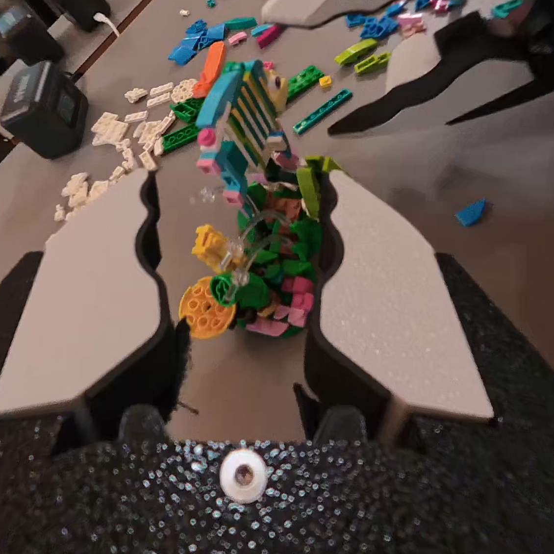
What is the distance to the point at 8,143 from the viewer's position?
455 mm

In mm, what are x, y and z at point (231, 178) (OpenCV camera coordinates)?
(-22, -46, 170)

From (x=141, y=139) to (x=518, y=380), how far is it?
322mm

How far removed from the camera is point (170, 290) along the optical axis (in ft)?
0.850

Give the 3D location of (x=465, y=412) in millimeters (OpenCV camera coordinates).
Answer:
(28, 19, 69)

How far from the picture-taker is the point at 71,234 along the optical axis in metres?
0.090

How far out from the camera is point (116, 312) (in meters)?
0.076

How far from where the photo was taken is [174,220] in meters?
0.279

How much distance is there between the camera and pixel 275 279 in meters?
0.211

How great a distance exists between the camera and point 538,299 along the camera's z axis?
19.6 centimetres

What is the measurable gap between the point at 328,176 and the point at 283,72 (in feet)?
0.748

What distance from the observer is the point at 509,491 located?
2.43 inches

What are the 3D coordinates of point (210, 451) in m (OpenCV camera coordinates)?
(-0.010, 0.022, 0.057)

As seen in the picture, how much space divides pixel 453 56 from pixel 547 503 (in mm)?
174

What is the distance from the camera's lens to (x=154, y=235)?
0.097 m
